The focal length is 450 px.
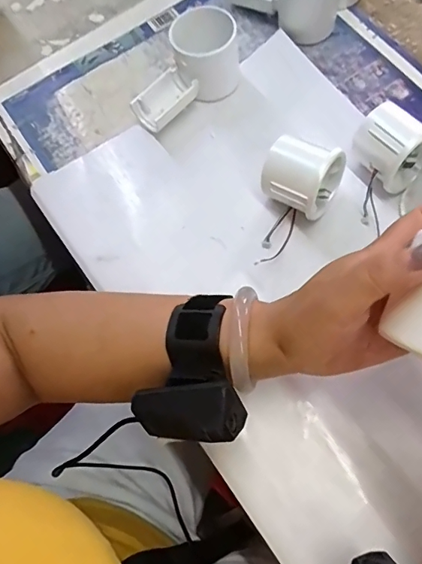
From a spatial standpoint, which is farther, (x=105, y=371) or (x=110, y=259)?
(x=110, y=259)

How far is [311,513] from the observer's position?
11.77 inches

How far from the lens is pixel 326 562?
0.28m

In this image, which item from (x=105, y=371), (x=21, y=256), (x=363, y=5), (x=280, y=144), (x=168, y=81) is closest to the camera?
(x=105, y=371)

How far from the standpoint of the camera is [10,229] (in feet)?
2.06

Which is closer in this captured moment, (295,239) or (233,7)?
(295,239)

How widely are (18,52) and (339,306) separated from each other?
459 millimetres

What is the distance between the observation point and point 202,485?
52.3 centimetres

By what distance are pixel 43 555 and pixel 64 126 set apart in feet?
1.22

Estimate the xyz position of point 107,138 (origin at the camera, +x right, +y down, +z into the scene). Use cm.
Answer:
(-9.6, -13.3, 44.4)

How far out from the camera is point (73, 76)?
481 millimetres

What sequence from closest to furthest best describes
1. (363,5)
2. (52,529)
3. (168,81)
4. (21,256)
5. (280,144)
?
(52,529) < (280,144) < (168,81) < (363,5) < (21,256)

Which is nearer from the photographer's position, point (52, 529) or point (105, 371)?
point (52, 529)

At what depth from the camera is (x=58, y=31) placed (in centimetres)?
50.4

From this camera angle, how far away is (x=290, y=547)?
291 millimetres

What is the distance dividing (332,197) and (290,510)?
25.4cm

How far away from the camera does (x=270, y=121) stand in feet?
1.45

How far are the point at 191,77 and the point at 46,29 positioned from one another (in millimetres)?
192

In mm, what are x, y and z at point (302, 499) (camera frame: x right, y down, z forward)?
(65, 155, 304)

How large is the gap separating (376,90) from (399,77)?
1.13 inches

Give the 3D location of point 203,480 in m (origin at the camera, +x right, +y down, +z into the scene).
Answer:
(-0.008, 0.240, 0.524)

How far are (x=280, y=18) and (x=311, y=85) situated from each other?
0.08 metres

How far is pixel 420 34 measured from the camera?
45.4cm
